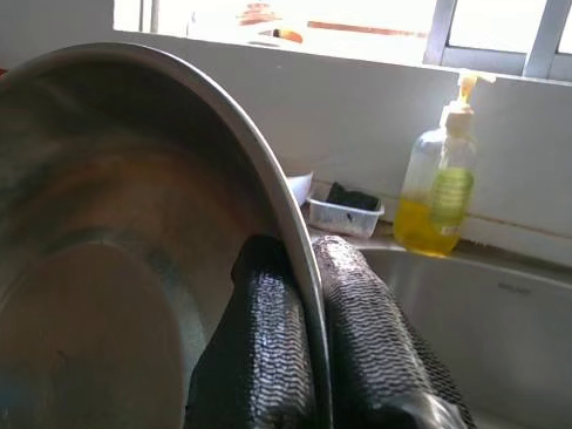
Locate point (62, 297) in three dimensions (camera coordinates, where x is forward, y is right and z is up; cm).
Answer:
(15.6, -7.6, -2.8)

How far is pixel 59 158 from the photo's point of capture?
0.539 feet

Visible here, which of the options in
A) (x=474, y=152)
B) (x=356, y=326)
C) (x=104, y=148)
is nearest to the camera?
(x=356, y=326)

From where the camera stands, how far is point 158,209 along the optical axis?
150 mm

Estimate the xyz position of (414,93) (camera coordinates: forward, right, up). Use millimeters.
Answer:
(556, 148, 141)

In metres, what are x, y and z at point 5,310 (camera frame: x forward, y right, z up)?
(0.166, -0.103, -0.035)

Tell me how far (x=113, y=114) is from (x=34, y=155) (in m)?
0.041

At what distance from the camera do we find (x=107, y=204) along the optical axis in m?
0.160

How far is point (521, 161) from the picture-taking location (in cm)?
53.6

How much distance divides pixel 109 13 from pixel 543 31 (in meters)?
0.584

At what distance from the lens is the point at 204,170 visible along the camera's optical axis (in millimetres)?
138

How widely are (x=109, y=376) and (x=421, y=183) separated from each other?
0.439m

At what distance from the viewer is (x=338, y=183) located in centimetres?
60.3

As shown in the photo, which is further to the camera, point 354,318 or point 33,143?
point 33,143

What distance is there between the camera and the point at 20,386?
152mm

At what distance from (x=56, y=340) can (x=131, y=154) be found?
66mm

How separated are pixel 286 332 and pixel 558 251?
0.567 meters

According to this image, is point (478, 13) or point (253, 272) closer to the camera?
point (253, 272)

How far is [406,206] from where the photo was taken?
0.534 m

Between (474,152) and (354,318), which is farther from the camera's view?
(474,152)

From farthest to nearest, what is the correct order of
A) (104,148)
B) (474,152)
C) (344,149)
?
(344,149) > (474,152) > (104,148)

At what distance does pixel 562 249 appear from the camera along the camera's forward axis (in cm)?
54.2

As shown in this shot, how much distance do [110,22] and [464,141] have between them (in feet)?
1.758
